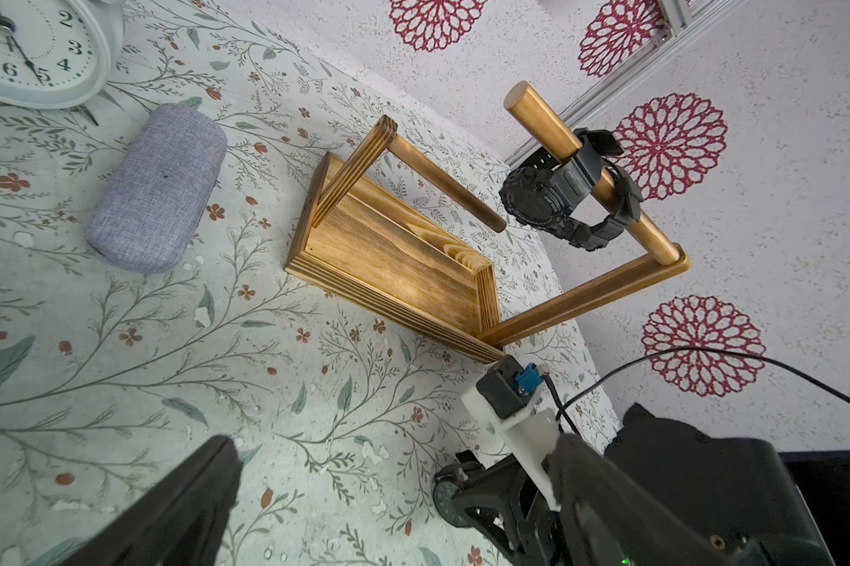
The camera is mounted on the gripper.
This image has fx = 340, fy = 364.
Find the offset of the white alarm clock from the fingertip point, expressed in the gripper frame.
A: right by 0.232 meters; up by 0.121 meters; forward by 0.190 meters B: left by 0.232 meters; up by 0.121 meters; forward by 0.190 meters C: right by 0.232 meters; down by 0.121 meters; forward by 0.190 meters D: left by 0.232 meters; down by 0.121 meters; forward by 0.190 meters
Answer: B
